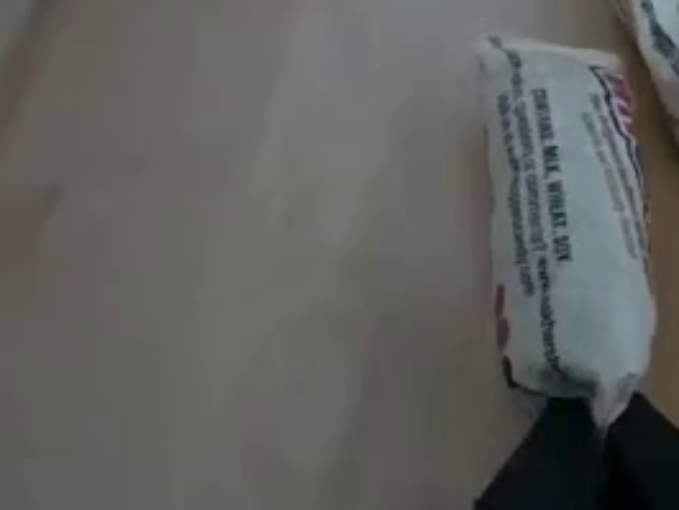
Which lies at a shorter distance from the camera: point 275,352 or point 672,493? point 672,493
Which of the pale beige bar located at 567,244 and point 339,208 is the camera farther from? point 339,208
nearer the camera? point 342,319 or point 55,16 point 342,319
What's the distance to point 331,249 from the camera position? In cm, please. ~12.7 centimeters
